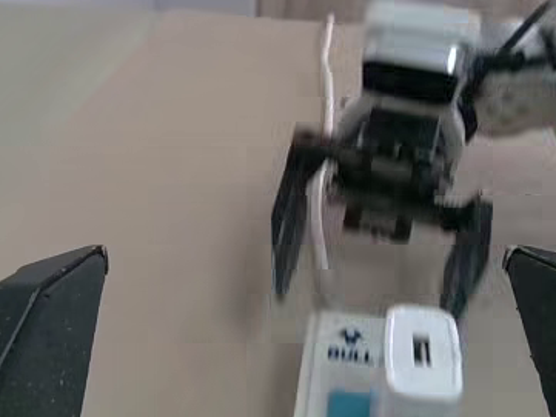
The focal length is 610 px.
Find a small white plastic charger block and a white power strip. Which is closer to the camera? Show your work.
Small white plastic charger block: pixel (419, 388), depth ≈ 18.0 cm
White power strip: pixel (344, 346), depth ≈ 24.9 cm
Compare the depths: 18.0 < 24.9
Closer: small white plastic charger block
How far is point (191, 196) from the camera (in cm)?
40.8
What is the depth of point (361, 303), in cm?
32.3
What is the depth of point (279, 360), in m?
0.291
